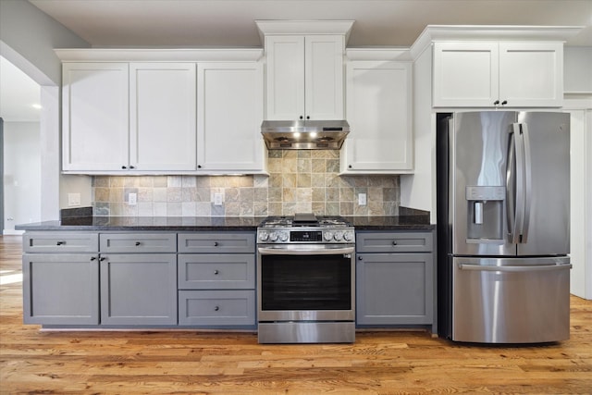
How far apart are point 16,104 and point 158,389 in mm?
7493

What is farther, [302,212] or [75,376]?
[302,212]

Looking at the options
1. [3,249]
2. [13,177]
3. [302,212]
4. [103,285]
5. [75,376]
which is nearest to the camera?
[75,376]

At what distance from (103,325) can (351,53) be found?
3007 mm

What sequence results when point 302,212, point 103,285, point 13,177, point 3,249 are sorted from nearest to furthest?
point 103,285 → point 302,212 → point 3,249 → point 13,177

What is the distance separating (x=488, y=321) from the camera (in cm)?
250

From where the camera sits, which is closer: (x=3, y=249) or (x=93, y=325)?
(x=93, y=325)

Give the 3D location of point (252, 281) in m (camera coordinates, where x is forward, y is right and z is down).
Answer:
(2.65, -0.34, 0.65)

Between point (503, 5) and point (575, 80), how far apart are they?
1374 mm

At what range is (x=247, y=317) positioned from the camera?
2664 mm

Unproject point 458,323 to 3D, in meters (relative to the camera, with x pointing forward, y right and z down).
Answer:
(2.52, 1.19, 0.92)

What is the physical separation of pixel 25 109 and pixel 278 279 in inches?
307

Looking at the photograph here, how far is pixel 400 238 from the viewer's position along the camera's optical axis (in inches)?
105

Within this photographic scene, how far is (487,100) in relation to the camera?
264cm

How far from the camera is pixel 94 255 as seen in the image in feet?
8.70

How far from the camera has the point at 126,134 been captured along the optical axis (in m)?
2.99

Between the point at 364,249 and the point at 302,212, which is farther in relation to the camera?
the point at 302,212

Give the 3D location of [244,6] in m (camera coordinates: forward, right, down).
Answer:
(2.73, -0.41, -1.51)

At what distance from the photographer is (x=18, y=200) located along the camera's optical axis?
328 inches

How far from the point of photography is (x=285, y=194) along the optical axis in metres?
3.36

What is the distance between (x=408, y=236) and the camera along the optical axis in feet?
8.73

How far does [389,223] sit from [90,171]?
2.60 metres

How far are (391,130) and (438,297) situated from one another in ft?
4.66
